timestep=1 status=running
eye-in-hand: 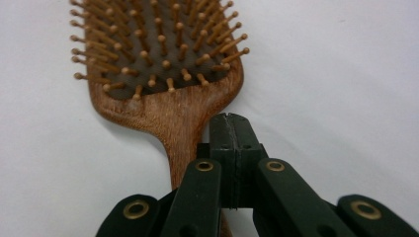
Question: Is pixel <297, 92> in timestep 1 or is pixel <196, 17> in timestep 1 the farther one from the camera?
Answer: Pixel <297, 92> in timestep 1.

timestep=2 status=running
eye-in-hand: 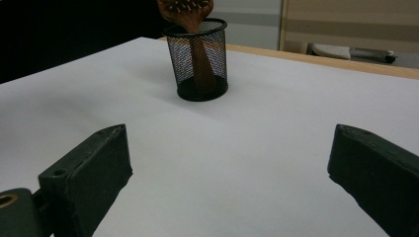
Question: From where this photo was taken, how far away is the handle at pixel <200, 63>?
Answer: 288 millimetres.

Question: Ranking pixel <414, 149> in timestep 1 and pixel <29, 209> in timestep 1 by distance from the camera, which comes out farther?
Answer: Pixel <414, 149> in timestep 1.

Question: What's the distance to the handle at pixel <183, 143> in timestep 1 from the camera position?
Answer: 92 millimetres.

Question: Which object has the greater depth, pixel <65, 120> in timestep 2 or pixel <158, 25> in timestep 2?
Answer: Pixel <158, 25> in timestep 2.

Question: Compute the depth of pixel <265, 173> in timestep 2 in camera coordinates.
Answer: 202 millimetres.

